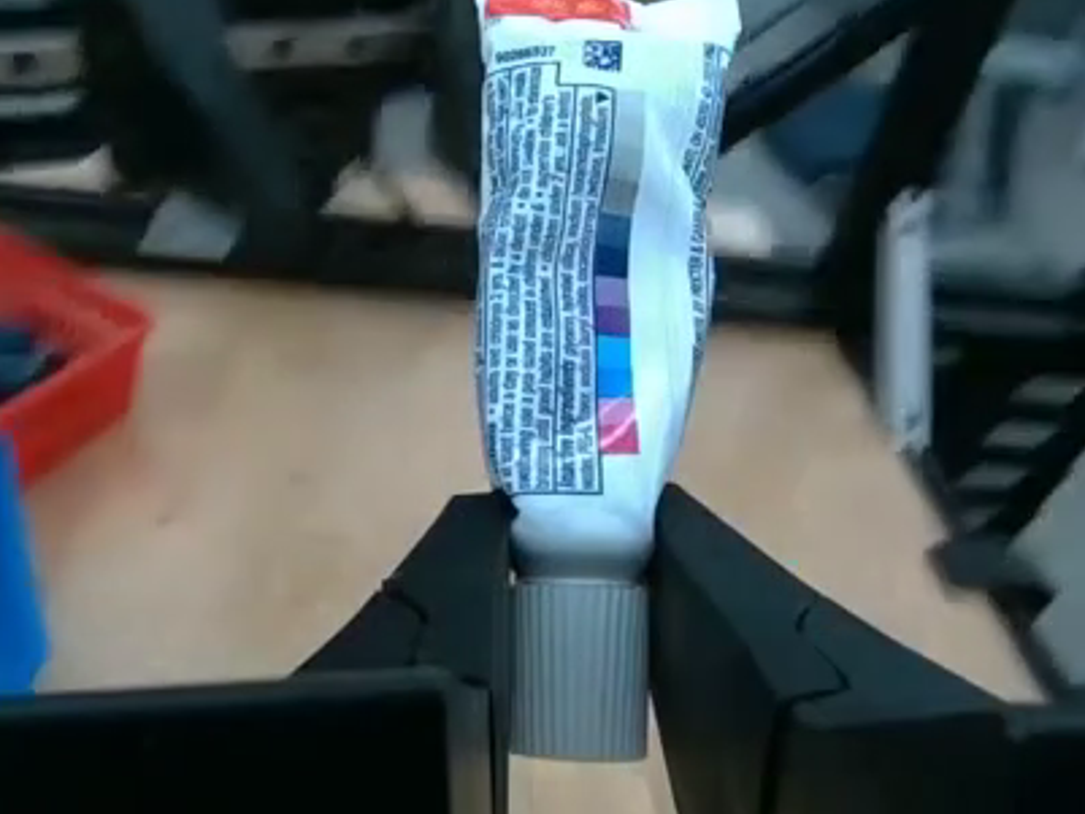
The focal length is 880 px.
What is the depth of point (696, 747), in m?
0.079
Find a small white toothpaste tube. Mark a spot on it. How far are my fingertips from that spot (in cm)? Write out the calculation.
Where the fingertips would meet: at (578, 517), depth ≈ 11.0 cm
Small white toothpaste tube: at (607, 66), depth ≈ 9.7 cm
Forward = object depth - fingertip depth = 9.7 - 11.0 = -1.3 cm
Right of the fingertips ≈ 0.2 cm
Down from the fingertips ≈ -5.2 cm
Straight-line distance = √(forward² + right² + down²) = √((-1.3)² + 0.2² + (-5.2)²) = 5.4 cm
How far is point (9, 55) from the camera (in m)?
0.202
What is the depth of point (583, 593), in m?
0.089
